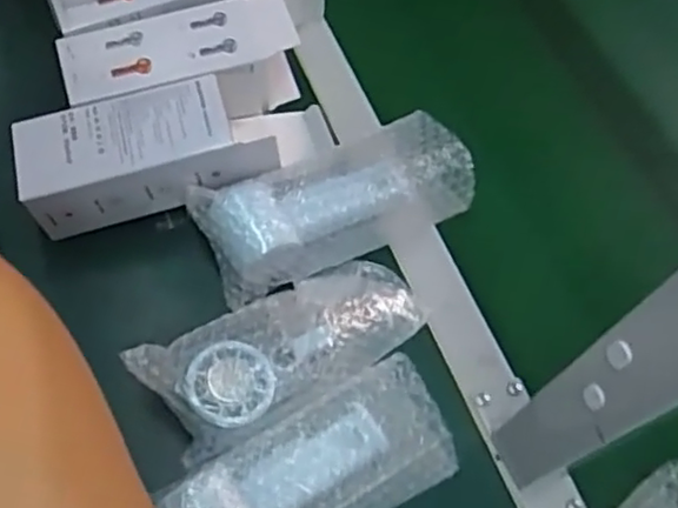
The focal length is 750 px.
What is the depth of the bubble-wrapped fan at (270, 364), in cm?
52.0
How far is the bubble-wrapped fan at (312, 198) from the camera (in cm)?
58.0
